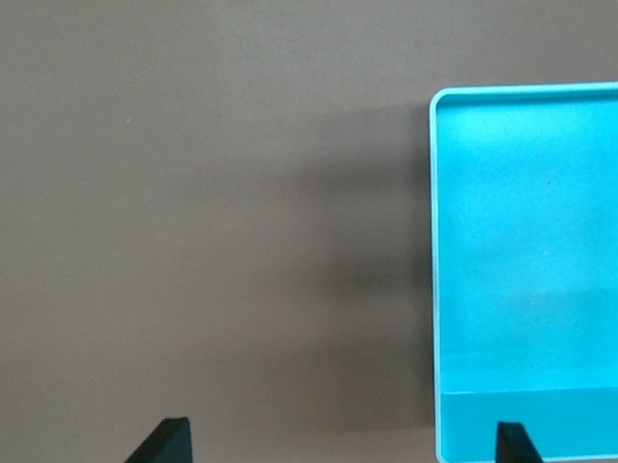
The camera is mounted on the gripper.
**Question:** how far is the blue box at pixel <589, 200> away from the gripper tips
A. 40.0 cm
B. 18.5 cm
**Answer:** A

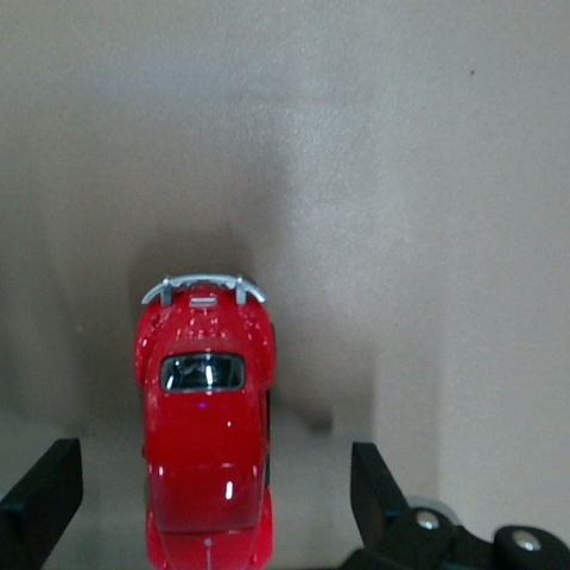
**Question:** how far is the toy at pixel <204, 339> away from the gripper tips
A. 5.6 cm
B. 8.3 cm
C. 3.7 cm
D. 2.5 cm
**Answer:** A

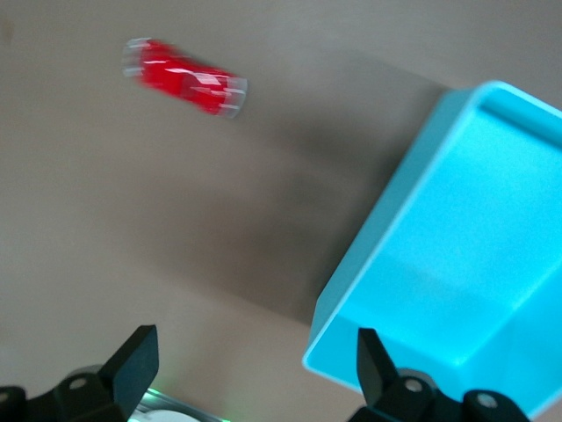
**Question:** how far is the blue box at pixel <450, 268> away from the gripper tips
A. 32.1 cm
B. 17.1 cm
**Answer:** A

